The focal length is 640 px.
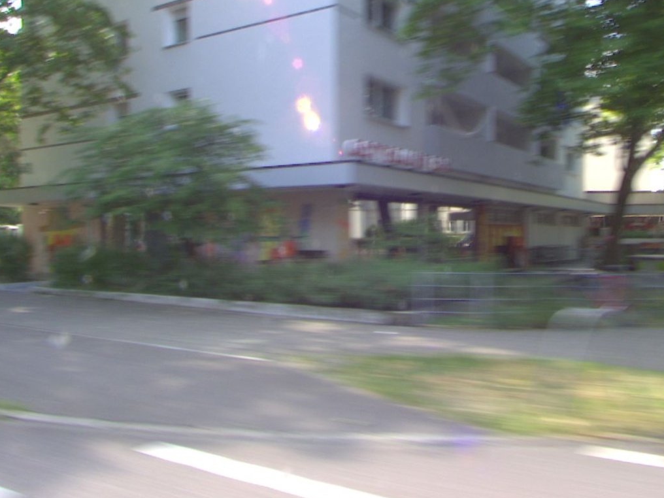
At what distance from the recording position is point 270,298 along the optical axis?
470 inches

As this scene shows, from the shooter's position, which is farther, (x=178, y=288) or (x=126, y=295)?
(x=126, y=295)

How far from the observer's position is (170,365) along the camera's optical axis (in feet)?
25.0

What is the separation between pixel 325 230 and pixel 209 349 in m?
10.3

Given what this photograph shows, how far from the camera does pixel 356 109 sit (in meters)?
19.1

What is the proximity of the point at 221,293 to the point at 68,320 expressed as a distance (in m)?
2.68

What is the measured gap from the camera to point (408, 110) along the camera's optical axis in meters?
21.6

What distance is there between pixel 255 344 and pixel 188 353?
0.92 m

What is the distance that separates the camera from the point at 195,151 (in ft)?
43.0

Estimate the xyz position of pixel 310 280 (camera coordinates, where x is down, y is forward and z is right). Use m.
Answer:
(0.53, 11.22, -0.36)

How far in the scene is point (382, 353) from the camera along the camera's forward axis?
7.95m

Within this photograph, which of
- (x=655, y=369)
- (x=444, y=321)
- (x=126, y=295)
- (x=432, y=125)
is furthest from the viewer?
(x=432, y=125)

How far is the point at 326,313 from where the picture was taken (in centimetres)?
1097

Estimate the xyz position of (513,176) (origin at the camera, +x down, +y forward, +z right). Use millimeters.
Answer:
(-3117, 28262, 8151)

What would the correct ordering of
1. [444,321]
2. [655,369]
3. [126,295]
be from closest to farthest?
[655,369]
[444,321]
[126,295]

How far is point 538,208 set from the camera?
28756mm

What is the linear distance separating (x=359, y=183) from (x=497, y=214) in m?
14.4

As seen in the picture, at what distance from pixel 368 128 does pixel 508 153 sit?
10.6 m

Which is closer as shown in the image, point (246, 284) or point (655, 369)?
point (655, 369)

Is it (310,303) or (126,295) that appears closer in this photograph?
(310,303)

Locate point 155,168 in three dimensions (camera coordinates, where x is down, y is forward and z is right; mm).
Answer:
(-1422, 12042, -3200)

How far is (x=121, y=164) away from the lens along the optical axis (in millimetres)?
13274

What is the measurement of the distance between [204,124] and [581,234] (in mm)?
30793
